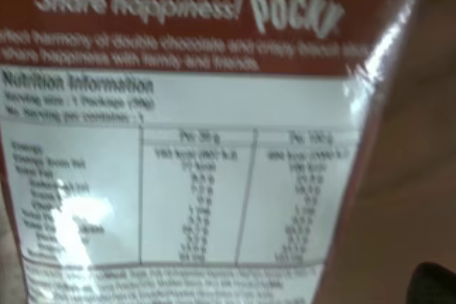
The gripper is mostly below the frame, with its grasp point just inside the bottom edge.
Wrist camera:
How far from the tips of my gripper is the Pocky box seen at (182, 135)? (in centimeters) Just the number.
4
